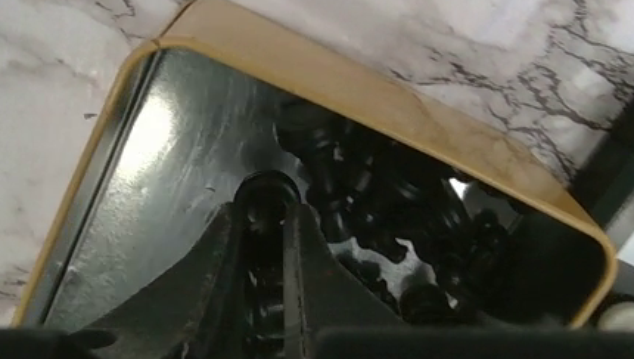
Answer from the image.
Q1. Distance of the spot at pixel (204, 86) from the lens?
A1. 6.7 inches

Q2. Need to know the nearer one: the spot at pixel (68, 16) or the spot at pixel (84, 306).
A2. the spot at pixel (68, 16)

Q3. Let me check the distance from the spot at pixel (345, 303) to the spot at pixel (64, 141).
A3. 4.7 inches

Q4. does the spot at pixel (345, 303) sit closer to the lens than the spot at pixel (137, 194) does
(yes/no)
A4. yes

